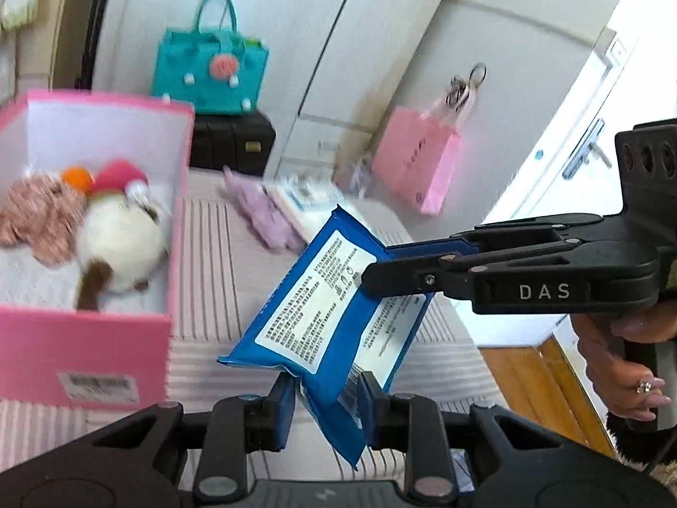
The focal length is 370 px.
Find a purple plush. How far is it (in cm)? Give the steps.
Location: (267, 222)
Opposite edges: (248, 219), (273, 202)
Apparent span = √((273 − 248)² + (219 − 202)²) = 30 px
Physical span ≈ 3.3 cm
Distance from the camera = focal length × physical span / apparent span = 370 × 3.3 / 30 = 40.7 cm
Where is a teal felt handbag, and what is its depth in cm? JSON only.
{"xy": [207, 69], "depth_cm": 77.3}
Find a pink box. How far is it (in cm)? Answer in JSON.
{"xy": [26, 349], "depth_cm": 14.6}
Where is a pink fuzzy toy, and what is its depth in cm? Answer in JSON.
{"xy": [117, 173], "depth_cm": 33.0}
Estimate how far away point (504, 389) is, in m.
1.387
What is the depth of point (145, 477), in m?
0.056
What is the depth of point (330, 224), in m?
0.207
